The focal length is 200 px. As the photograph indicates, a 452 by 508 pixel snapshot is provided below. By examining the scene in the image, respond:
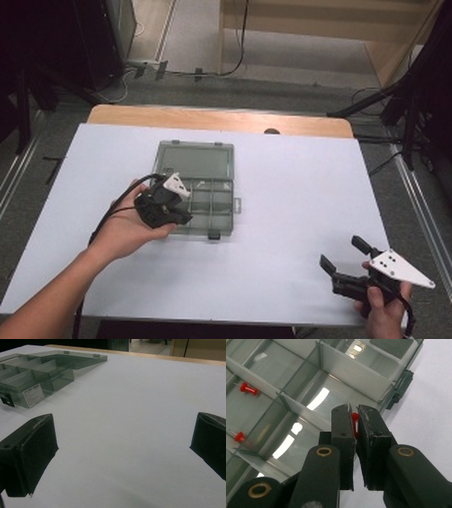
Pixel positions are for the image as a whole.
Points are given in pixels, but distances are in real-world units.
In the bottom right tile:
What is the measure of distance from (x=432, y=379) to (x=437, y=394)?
0.015 meters

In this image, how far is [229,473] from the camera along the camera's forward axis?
5.11 inches

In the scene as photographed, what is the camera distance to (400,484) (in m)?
0.065

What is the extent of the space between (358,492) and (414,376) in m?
0.119

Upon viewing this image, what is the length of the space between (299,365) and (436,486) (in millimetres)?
158

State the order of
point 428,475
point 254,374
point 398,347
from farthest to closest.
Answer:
point 398,347
point 254,374
point 428,475

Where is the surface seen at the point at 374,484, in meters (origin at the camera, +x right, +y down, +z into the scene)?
(0.015, 0.026, 0.084)

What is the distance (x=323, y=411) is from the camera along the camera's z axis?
0.174 m

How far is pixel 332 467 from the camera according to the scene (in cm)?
6.4

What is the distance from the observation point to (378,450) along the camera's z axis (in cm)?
8.0

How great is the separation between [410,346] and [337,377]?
67 mm

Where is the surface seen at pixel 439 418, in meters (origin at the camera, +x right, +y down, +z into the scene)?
(0.092, -0.005, 0.181)

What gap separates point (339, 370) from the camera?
0.541 ft

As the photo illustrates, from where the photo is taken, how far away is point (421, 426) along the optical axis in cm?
17.8

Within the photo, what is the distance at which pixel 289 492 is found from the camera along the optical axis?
2.59 inches

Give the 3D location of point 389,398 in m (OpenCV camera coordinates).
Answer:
(0.036, -0.018, 0.141)

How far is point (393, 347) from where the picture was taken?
0.177 m

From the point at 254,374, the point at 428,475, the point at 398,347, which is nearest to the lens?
the point at 428,475

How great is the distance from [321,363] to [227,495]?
132mm

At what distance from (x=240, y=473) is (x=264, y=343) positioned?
0.120 metres

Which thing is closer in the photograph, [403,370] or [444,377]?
[403,370]

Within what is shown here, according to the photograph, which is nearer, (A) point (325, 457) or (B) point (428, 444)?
(A) point (325, 457)

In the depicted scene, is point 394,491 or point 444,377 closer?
point 394,491
